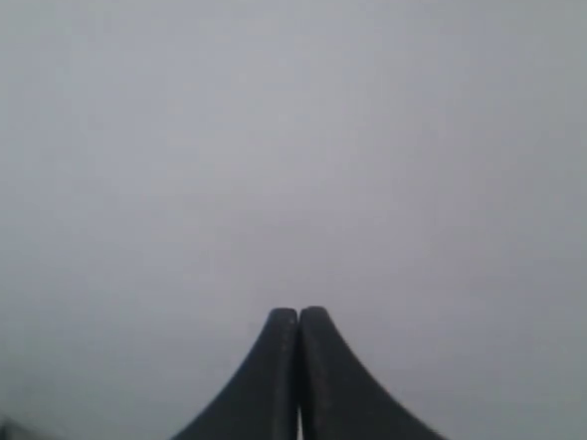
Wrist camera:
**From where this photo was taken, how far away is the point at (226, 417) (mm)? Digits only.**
73

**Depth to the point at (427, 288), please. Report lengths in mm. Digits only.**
477

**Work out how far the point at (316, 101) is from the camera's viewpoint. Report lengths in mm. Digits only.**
395

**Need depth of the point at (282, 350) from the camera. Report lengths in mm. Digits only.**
94

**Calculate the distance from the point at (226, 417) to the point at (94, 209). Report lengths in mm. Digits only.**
466

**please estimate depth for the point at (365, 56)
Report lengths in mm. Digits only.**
363

